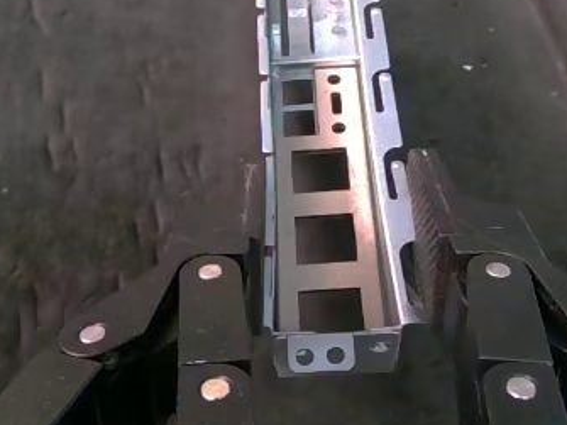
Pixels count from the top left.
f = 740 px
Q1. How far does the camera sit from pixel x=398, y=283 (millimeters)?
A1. It's roughly 148mm from the lens.

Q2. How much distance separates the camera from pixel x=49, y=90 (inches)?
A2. 7.1in, roughly.

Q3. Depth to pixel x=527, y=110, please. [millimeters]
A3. 260mm.

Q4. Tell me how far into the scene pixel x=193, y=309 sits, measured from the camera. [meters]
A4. 0.112m or so.

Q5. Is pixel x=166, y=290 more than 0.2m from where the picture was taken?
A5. No

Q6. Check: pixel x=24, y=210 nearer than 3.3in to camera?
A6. No

